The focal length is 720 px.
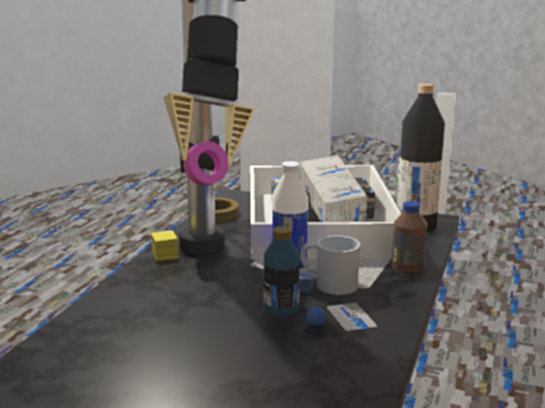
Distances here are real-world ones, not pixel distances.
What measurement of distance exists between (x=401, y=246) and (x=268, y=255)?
0.305 metres

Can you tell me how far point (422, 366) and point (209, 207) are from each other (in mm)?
1535

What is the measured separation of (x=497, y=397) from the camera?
8.210 feet

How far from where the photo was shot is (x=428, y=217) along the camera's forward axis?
1.556 m

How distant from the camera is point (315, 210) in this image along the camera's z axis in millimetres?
1557

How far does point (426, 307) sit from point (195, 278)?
41.7cm

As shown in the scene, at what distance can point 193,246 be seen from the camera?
1430 mm

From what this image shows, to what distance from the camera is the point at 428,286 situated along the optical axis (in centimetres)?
131.5

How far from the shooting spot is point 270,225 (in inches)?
55.03

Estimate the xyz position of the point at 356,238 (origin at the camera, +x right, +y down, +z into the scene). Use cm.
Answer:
(16.2, 6.6, 141.1)

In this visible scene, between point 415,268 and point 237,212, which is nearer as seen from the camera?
point 415,268

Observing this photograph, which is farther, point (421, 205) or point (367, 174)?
point (367, 174)

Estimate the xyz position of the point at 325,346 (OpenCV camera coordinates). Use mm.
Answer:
(81, 219, 1110)

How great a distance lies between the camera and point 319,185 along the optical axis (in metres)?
1.530

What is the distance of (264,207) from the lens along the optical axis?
5.585ft

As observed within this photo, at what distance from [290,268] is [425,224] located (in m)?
0.319

